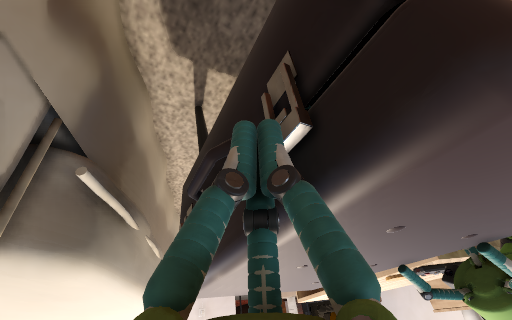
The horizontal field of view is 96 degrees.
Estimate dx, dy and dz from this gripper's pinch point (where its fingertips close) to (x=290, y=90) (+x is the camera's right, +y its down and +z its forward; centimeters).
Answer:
(2.1, -3.6, 1.8)

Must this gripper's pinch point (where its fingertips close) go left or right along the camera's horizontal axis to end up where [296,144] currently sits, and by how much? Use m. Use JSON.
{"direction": "right", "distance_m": 0.025}

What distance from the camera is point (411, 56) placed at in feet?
0.300

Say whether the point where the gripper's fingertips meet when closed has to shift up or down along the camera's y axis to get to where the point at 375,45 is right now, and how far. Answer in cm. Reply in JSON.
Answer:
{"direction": "up", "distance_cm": 4.6}

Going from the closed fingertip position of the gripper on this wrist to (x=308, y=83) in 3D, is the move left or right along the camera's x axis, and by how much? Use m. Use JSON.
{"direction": "right", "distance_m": 0.034}

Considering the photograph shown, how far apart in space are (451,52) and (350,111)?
0.042m

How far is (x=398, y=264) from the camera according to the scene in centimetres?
33.1

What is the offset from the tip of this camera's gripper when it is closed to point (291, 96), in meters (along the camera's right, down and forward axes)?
(0.022, -0.032, 0.015)

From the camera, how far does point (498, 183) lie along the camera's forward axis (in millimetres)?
125

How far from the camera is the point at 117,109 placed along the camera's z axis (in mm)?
423

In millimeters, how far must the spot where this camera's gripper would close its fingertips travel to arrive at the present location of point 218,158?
112

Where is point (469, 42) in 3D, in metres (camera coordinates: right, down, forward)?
(0.071, -0.039, 0.076)

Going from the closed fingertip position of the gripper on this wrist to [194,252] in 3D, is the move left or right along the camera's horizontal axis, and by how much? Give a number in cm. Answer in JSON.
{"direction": "left", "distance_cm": 1.9}

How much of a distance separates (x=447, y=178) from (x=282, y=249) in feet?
0.399

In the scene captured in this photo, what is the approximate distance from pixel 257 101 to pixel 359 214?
135 mm

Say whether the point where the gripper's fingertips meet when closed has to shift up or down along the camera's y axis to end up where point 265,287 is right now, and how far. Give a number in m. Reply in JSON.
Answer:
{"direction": "down", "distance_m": 0.059}

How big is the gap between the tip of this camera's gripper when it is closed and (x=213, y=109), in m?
0.559

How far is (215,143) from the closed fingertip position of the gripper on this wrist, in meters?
0.203

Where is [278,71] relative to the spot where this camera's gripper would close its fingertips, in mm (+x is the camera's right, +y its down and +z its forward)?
(18, -64, 59)

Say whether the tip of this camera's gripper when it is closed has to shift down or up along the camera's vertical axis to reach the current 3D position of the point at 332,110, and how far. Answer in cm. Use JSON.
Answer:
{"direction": "up", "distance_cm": 1.8}
